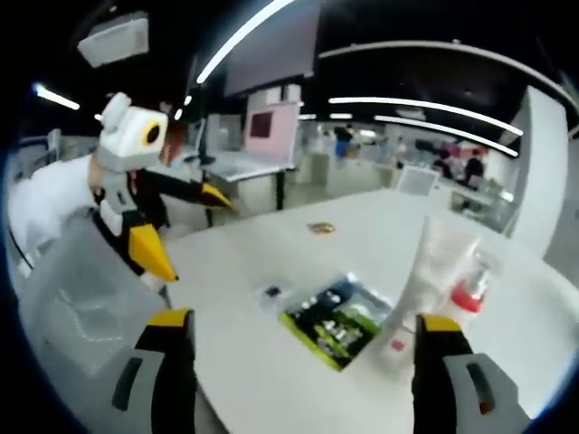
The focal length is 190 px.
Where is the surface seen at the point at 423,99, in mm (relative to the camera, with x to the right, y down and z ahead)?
(2337, -2404, 2518)

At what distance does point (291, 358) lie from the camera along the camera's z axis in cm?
19.4

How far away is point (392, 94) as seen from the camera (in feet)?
9.247

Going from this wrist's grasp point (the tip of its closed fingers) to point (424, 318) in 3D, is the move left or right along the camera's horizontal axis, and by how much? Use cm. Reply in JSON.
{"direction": "right", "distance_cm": 6.3}

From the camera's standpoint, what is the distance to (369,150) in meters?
2.919

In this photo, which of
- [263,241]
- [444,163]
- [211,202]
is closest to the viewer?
[211,202]

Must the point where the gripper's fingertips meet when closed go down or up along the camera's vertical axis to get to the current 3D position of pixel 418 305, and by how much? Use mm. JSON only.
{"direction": "down", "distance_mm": 20}

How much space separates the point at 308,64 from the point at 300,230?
0.478 metres

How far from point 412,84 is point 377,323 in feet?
13.312

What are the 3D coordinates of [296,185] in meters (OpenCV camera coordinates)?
(-0.104, -0.794, 3.785)

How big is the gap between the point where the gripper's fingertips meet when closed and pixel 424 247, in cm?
11.9

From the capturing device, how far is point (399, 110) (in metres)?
2.991

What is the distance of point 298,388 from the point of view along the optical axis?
0.156 m

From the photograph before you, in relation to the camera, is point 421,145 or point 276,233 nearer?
point 276,233

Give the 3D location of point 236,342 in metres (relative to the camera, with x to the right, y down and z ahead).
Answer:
(-0.084, 0.152, 0.206)

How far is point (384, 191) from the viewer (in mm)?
1023

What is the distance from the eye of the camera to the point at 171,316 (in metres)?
0.079

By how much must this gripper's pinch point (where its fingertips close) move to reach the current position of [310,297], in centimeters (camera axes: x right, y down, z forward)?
(0.4, 6.0, 16.7)

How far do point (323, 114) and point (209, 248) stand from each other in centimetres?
434.9

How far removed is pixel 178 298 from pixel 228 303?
9.1cm

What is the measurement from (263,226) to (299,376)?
397 millimetres

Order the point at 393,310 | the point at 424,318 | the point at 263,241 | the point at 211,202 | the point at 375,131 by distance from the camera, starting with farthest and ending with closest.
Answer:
the point at 375,131 → the point at 263,241 → the point at 393,310 → the point at 211,202 → the point at 424,318

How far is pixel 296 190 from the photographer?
3486 mm

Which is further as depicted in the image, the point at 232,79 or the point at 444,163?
the point at 444,163

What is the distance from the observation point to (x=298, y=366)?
183 millimetres

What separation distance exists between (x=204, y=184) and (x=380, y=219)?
1.853ft

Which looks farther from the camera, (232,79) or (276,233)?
(232,79)
